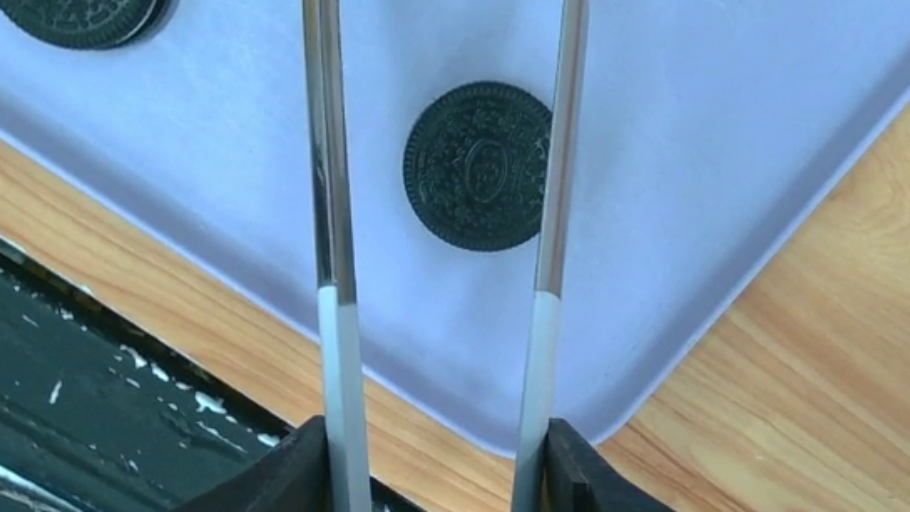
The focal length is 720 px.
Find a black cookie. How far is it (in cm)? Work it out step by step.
Position in the image: (477, 144)
Opposite edges: (465, 248), (484, 83)
Size in pixels = sqrt((484 - 465)^2 + (248 - 83)^2) = 166 px
Actual size: about 4.5 cm
Depth = focal length * actual size / size in pixels = 720 * 4.5 / 166 = 19.5 cm
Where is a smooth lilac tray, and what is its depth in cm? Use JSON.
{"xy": [768, 49], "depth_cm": 19.7}
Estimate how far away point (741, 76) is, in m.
0.199
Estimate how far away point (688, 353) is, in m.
0.231
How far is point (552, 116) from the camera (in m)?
0.194
